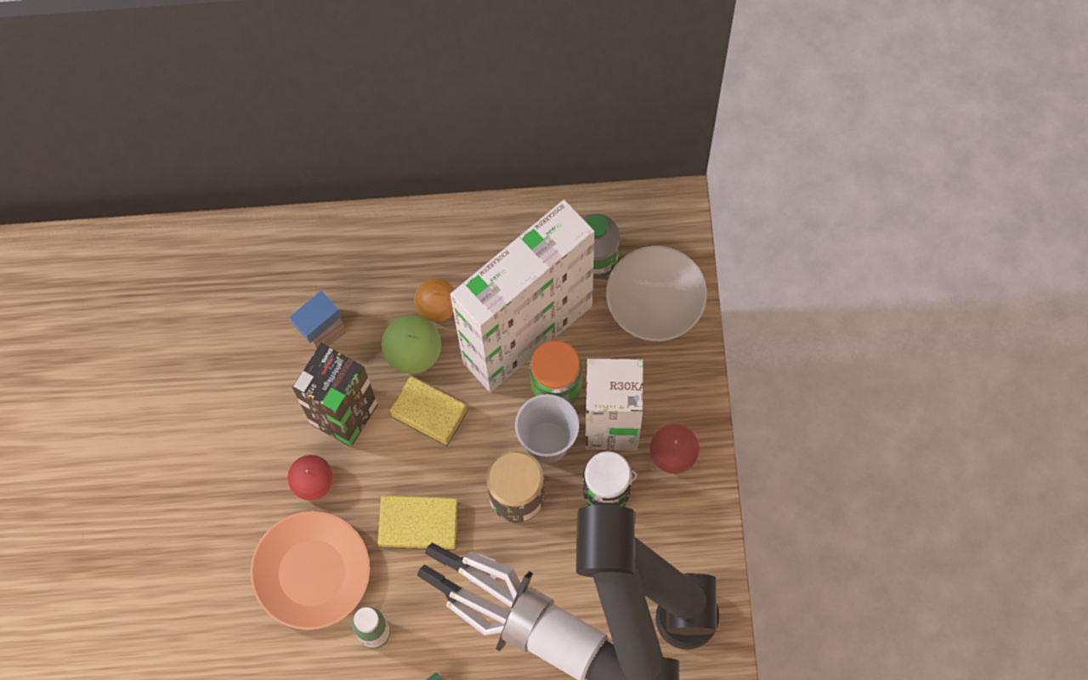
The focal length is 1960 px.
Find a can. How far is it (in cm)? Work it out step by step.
Location: (515, 486)
Endpoints: (487, 490), (543, 482)
Size in pixels = √((543 - 487)² + (490 - 482)²) = 57 px
Real size ≈ 7.2 cm
Depth = focal length · real size / size in pixels = 1960 · 7.2 / 57 = 247.6 cm
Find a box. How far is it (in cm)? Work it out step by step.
Location: (614, 404)
Endpoints: (587, 403), (642, 405)
Size in pixels = √((642 - 587)² + (405 - 403)²) = 55 px
Real size ≈ 7.0 cm
Depth = focal length · real size / size in pixels = 1960 · 7.0 / 55 = 249.5 cm
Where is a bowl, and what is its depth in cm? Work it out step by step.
Location: (656, 293)
Endpoints: (606, 293), (705, 293)
Size in pixels = 705 - 606 = 99 px
Real size ≈ 13.7 cm
Depth = focal length · real size / size in pixels = 1960 · 13.7 / 99 = 271.2 cm
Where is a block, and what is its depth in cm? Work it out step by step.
Location: (315, 316)
Endpoints: (298, 330), (332, 302)
Size in pixels = √((332 - 298)² + (330 - 302)²) = 44 px
Real size ≈ 5.8 cm
Depth = focal length · real size / size in pixels = 1960 · 5.8 / 44 = 258.4 cm
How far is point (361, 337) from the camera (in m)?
2.71
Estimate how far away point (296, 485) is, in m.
2.60
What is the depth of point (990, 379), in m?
3.53
